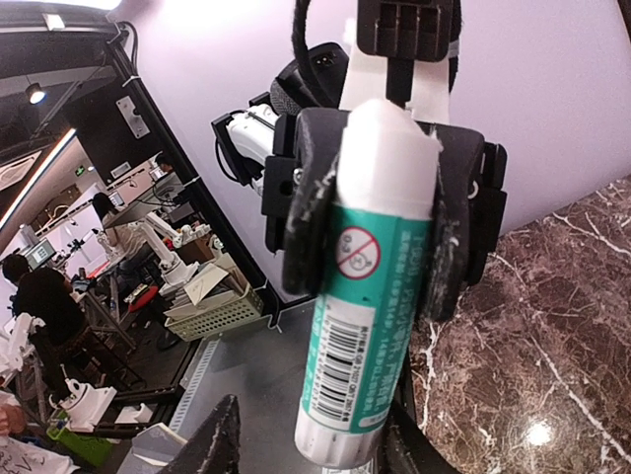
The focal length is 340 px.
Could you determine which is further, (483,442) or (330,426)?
(483,442)

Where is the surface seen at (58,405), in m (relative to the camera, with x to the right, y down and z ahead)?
(-0.656, 0.443, 0.652)

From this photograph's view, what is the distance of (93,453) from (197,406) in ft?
6.579

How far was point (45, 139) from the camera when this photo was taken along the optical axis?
3.520 m

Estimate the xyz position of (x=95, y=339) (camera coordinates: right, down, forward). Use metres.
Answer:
(-1.681, 0.806, 2.250)

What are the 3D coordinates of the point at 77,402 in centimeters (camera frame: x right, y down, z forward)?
(-58.7, 42.1, 65.9)

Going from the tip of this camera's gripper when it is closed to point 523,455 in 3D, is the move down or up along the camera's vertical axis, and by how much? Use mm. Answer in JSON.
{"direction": "down", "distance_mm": 179}

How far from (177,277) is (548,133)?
123.4 centimetres

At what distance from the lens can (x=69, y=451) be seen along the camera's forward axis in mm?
1573

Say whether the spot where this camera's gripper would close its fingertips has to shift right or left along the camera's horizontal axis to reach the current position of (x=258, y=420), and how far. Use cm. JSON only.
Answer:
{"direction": "left", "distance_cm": 7.9}

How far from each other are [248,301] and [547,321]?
0.609 meters

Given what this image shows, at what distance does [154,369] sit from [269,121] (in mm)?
2640

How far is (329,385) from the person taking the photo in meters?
0.070

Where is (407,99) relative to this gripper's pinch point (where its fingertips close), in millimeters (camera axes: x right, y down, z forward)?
(42, -110, 36)

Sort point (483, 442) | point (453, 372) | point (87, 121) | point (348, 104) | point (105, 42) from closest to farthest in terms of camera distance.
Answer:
1. point (348, 104)
2. point (483, 442)
3. point (453, 372)
4. point (105, 42)
5. point (87, 121)

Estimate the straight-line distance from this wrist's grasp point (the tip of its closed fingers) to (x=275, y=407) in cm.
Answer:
48.4

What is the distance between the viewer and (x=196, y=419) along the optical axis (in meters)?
0.568

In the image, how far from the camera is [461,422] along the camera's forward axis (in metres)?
0.337

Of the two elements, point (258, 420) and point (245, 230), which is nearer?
point (258, 420)

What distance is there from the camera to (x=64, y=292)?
83.50 inches

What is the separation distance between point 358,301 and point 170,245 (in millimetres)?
1282

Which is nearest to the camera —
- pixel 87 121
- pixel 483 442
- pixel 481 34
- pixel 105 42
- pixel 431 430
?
pixel 483 442

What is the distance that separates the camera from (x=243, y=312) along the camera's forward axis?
786mm

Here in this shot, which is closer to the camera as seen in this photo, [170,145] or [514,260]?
[514,260]

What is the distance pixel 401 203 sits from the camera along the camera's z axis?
0.201 feet

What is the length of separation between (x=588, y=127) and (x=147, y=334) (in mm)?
3623

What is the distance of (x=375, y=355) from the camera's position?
6.6cm
